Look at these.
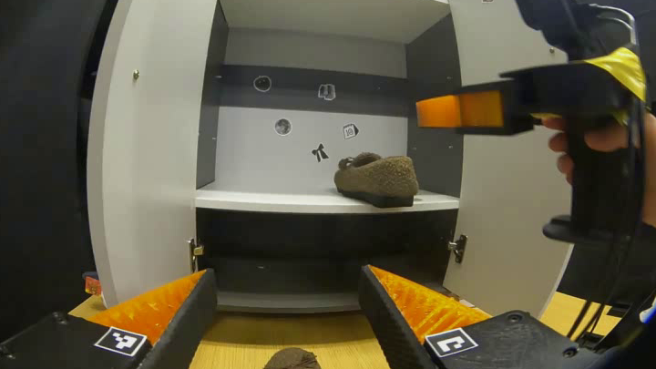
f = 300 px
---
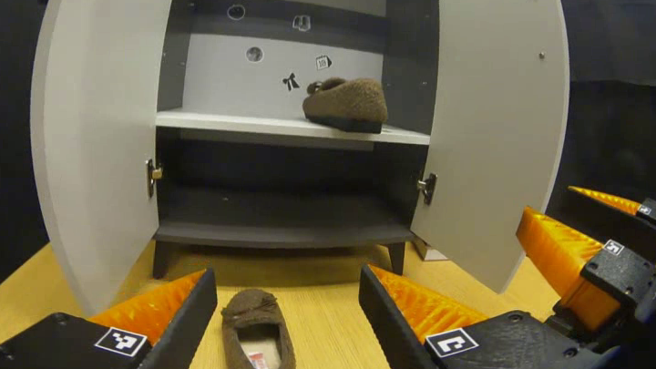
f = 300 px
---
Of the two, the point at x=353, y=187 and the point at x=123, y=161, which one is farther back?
the point at x=353, y=187
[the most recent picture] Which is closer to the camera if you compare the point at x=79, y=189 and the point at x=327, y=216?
the point at x=79, y=189
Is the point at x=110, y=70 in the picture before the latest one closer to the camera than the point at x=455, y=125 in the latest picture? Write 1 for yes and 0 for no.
1
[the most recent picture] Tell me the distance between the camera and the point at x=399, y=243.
52.9 centimeters
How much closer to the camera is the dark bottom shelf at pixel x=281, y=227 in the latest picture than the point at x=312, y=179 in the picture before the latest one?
29.6 centimeters
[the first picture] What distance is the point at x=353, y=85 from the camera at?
73.4 centimeters
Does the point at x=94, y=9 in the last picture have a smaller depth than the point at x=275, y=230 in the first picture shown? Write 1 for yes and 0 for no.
1
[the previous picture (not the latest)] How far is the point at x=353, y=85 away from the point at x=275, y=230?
47.9 centimeters
